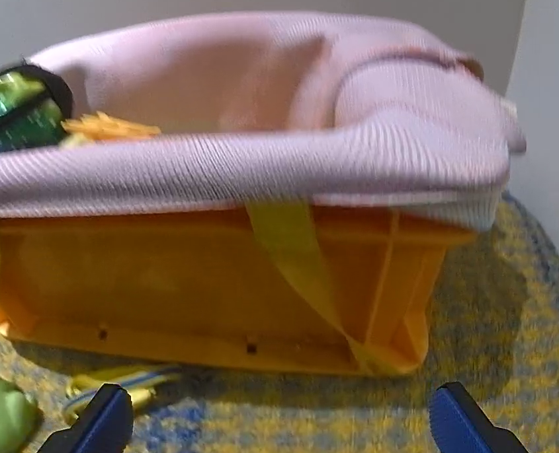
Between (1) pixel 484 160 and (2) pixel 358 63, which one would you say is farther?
(2) pixel 358 63

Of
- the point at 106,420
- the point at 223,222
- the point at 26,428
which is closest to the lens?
the point at 106,420

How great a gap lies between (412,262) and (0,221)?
179 millimetres

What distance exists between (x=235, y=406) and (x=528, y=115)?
37.6 centimetres

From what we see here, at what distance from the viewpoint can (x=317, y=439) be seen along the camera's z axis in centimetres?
18.3

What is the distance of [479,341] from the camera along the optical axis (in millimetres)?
226

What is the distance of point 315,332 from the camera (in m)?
0.210

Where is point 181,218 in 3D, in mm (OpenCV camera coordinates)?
(-35, -3, 142)

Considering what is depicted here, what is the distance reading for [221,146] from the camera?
0.122m

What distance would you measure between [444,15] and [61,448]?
441 millimetres

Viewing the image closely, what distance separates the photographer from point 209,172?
119 mm

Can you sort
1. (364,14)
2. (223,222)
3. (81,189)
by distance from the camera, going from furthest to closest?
1. (364,14)
2. (223,222)
3. (81,189)

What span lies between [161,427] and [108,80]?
22.6 centimetres

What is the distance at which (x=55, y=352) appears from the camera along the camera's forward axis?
21.8cm

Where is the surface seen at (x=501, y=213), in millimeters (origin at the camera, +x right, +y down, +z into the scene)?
(196, -15, 323)

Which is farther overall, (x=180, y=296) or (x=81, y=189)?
(x=180, y=296)

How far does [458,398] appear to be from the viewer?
3.63 inches

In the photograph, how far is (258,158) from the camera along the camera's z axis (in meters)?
0.120

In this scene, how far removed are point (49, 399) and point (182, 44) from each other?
23.9 centimetres

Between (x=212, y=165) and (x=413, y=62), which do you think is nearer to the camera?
(x=212, y=165)

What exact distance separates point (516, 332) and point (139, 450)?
0.240 metres

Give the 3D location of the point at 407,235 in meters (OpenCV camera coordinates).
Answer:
(0.046, 0.003, 0.142)

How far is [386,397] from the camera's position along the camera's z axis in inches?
7.88
